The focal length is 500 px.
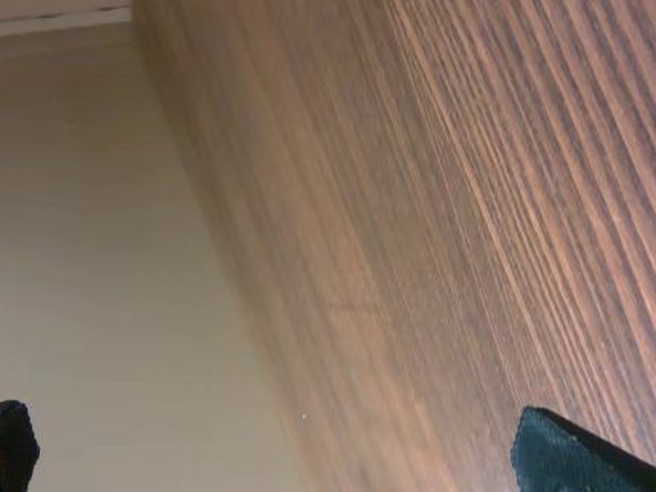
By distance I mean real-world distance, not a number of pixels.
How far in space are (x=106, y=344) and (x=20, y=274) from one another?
13.8 cm

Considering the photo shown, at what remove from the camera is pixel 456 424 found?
33.0 cm

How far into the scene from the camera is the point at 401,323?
0.347m

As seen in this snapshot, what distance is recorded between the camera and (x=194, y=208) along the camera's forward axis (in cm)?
68.8

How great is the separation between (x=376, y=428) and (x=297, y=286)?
14.6 cm

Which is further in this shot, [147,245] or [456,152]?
[147,245]

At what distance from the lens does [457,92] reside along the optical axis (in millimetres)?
238

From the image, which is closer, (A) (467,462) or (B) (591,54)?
(B) (591,54)

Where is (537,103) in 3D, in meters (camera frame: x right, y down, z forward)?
(0.083, -0.057, 0.207)

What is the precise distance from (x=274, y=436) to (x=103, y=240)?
13.89 inches

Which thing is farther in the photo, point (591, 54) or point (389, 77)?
point (389, 77)

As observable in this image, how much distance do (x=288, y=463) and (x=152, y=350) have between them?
244 mm

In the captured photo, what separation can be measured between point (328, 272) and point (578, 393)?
217mm

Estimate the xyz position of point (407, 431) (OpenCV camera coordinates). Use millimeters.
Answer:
(60, 143, 390)

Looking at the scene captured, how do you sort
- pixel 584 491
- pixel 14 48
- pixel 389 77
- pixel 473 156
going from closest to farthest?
pixel 584 491
pixel 473 156
pixel 389 77
pixel 14 48

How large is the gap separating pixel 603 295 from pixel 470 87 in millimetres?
104

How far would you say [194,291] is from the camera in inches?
26.24

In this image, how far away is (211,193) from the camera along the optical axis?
2.058ft

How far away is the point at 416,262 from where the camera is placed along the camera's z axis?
1.013 ft

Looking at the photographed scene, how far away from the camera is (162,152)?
0.682 meters

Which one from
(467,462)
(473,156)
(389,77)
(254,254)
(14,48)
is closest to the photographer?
(473,156)

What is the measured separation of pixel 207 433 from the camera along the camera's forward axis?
64.0 centimetres

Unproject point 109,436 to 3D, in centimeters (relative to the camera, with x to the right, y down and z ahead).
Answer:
(-27.2, 23.7, 58.8)
